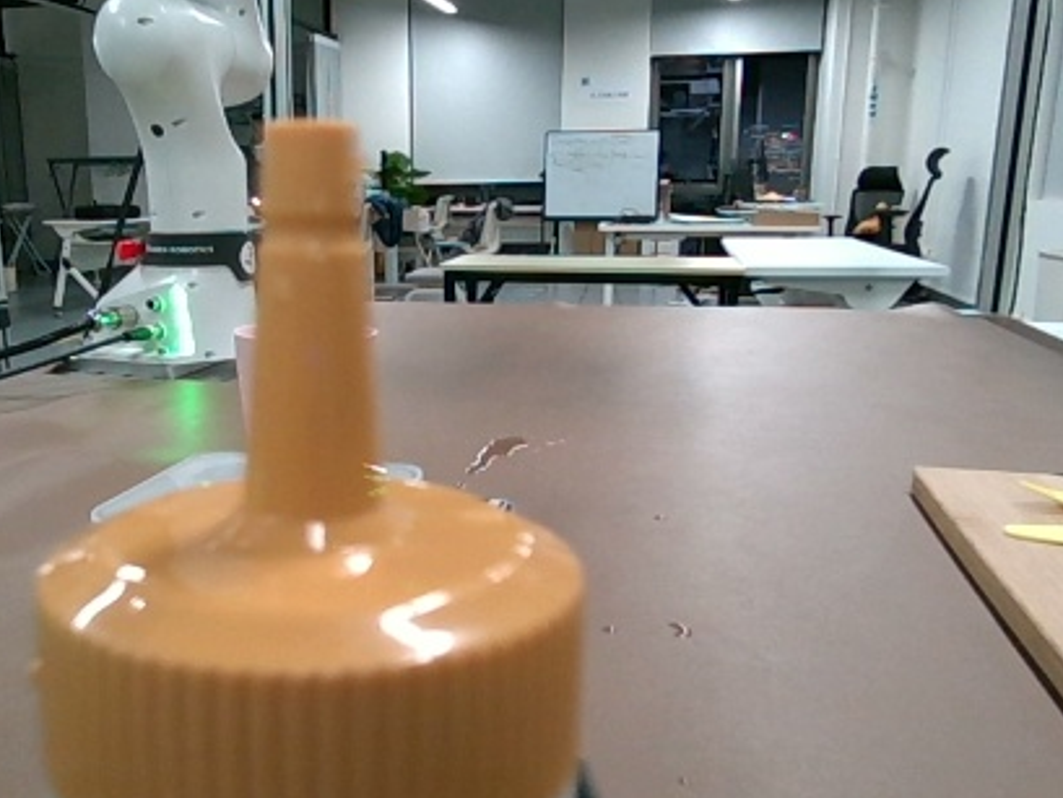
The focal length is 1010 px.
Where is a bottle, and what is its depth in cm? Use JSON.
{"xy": [307, 674], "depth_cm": 8.2}
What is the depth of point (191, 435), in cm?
81.5
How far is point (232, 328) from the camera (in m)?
1.125
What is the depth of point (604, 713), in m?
0.382
